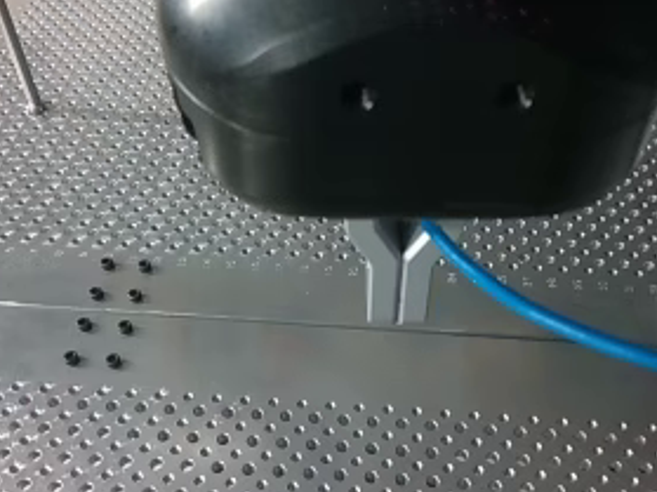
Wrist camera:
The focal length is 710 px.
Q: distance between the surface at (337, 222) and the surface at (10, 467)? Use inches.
I'd say 12 inches.
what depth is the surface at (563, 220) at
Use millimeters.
I'd estimate 617 millimeters.
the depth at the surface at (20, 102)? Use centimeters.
Its depth is about 72 centimeters.
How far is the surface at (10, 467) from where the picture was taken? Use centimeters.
Its depth is about 47 centimeters.
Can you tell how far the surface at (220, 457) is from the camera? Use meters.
Somewhere near 0.47 meters.
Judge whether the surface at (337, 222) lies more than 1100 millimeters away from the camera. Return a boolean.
false
